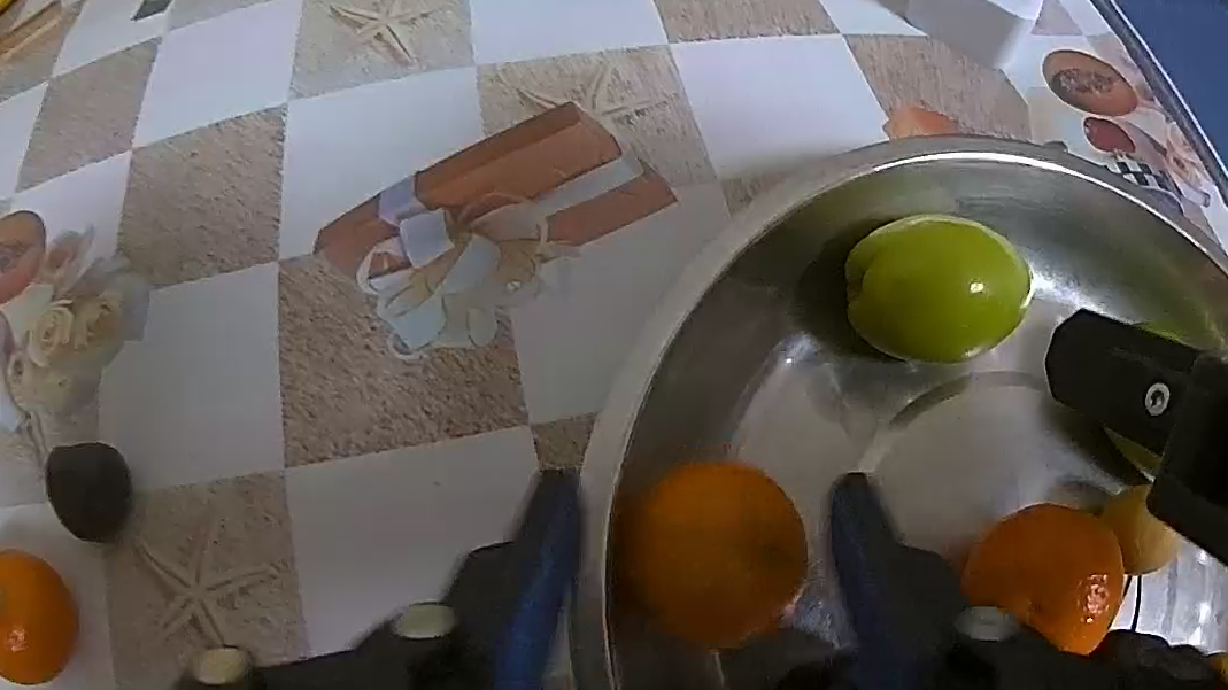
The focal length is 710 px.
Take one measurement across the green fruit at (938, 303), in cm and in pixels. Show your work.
Real size ≈ 3.7 cm
Opposite edges: (938, 215), (938, 362)
Size in the image = 362 − 215 = 147 px
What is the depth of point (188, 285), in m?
0.17
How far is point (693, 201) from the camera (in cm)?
20.2
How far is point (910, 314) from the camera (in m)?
0.17
